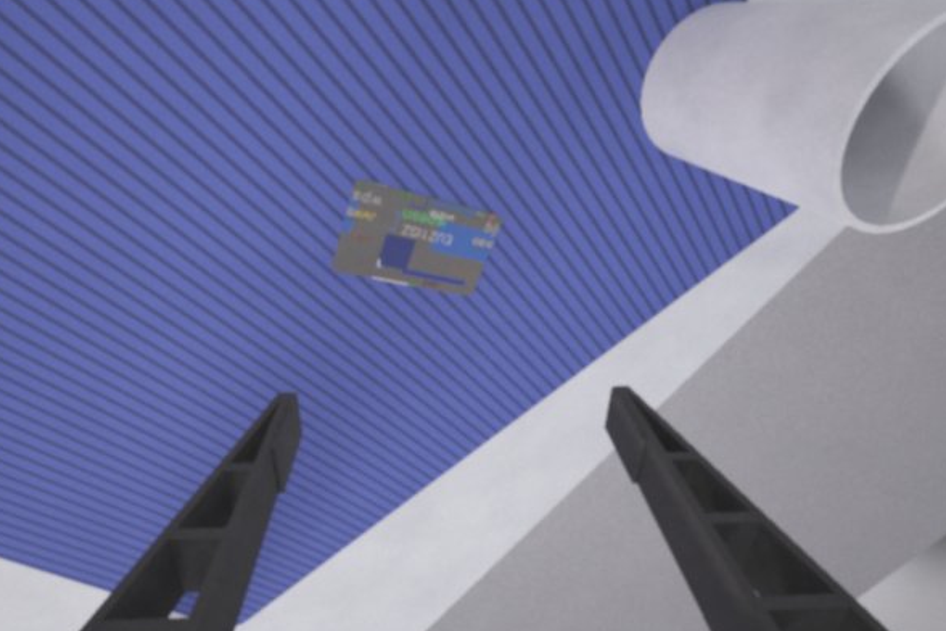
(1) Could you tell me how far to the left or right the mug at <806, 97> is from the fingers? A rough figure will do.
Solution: 13 cm right, approximately.
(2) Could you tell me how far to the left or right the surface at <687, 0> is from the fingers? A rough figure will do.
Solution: 12 cm right, approximately.
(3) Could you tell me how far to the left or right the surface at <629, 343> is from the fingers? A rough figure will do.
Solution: 14 cm right, approximately.
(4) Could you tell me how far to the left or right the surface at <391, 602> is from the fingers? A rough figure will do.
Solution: 4 cm left, approximately.
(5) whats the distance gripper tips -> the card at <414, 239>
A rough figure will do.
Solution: Roughly 13 cm.
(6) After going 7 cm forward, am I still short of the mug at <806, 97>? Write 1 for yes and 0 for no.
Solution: 0
